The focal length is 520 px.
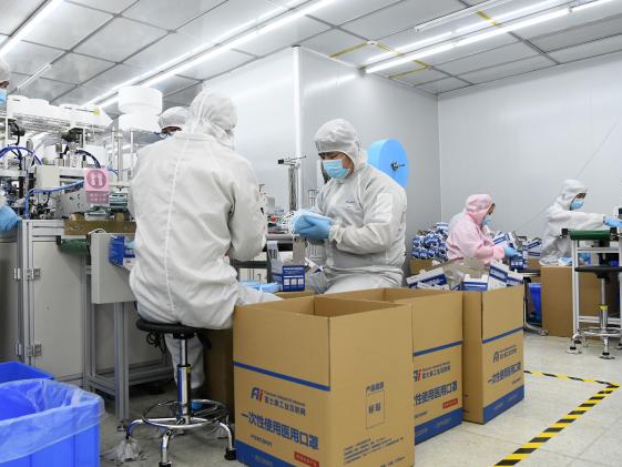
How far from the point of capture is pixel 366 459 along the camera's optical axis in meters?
1.50

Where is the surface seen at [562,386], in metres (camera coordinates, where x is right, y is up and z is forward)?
(1.30, -0.79, 2.70)

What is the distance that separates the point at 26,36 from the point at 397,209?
13.7ft

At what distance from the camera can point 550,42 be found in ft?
17.4

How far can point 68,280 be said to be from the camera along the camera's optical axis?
7.89ft

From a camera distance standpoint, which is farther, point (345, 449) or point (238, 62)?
point (238, 62)

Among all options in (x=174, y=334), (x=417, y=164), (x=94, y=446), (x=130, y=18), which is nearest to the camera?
(x=94, y=446)

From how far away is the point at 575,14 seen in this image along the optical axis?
4659 mm

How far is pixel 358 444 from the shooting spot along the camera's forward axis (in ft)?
4.85

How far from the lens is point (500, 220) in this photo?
6413 millimetres

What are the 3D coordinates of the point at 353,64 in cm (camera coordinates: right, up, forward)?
(48, 190, 584)

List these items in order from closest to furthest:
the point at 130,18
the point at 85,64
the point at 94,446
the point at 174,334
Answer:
the point at 94,446 → the point at 174,334 → the point at 130,18 → the point at 85,64

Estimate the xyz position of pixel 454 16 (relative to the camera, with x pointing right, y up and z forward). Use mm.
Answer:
(1237, 1881, 4495)

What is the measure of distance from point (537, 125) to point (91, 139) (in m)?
4.90

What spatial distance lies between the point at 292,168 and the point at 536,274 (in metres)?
2.54

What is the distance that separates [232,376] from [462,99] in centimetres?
576

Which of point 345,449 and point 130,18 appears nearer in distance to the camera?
point 345,449

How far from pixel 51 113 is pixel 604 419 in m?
3.56

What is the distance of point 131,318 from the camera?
248cm

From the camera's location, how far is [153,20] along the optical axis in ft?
14.7

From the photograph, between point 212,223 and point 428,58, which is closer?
point 212,223

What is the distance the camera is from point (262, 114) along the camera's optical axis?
5.63 m

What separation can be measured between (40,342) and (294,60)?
386 cm
